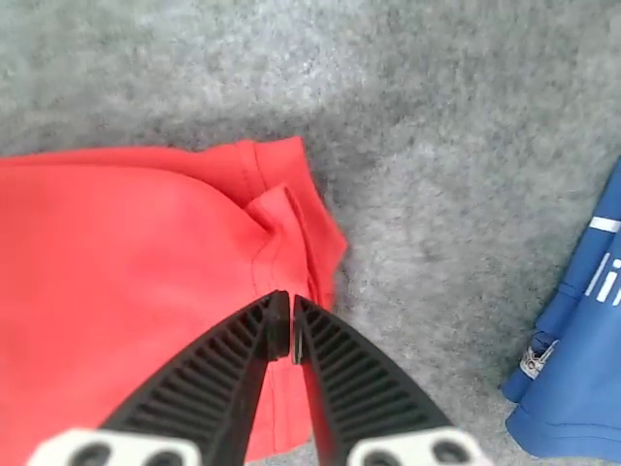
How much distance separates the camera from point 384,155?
18.4 cm

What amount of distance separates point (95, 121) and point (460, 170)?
0.15 meters

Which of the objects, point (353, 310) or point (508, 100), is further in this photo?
point (353, 310)

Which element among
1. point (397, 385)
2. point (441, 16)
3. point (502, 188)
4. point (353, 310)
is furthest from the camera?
point (353, 310)

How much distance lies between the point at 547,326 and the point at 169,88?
193 millimetres

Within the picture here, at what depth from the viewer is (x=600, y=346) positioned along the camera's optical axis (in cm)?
18.3

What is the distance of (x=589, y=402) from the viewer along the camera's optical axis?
0.628ft

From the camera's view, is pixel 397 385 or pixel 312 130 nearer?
pixel 397 385

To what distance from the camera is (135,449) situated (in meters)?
0.07

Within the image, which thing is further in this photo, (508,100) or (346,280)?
(346,280)

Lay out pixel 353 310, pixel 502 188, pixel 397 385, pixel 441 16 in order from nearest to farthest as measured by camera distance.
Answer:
pixel 397 385 < pixel 441 16 < pixel 502 188 < pixel 353 310

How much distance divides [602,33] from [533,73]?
2.8cm

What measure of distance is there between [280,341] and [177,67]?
119mm

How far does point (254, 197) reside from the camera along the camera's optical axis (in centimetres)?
16.7

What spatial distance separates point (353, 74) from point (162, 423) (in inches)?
5.58

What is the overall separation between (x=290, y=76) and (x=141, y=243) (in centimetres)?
8.8

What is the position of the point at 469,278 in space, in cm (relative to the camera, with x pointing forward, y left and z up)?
(20.2, -6.9, -2.1)

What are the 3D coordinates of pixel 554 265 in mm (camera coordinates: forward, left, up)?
(199, -106, -14)

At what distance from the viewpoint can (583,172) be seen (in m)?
0.18

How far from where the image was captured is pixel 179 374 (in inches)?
3.66

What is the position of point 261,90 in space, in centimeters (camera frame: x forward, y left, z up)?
(17.7, 2.4, 5.8)

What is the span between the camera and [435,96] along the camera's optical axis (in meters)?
0.17

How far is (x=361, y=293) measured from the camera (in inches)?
8.14
